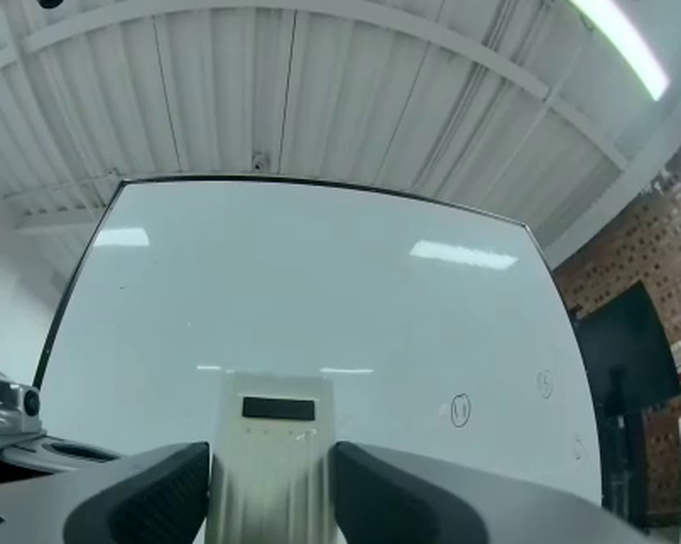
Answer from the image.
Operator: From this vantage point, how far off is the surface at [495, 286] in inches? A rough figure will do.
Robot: 22
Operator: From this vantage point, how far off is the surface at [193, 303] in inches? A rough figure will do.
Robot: 14
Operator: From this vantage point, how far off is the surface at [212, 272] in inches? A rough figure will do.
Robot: 15
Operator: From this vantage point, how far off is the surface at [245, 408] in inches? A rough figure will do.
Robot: 3
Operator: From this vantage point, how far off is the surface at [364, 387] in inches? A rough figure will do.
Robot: 14
